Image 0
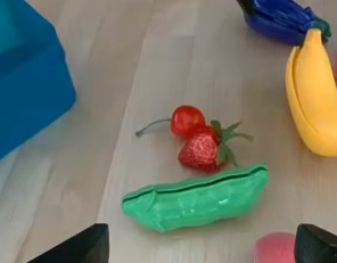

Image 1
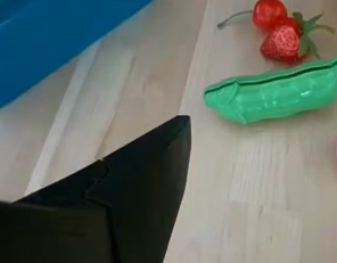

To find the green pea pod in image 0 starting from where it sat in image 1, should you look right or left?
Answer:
left
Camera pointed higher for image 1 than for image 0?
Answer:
no
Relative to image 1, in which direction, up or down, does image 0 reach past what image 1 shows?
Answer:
up
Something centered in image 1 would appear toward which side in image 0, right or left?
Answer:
left
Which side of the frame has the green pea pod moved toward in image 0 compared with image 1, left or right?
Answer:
left
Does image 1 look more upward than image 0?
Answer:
no
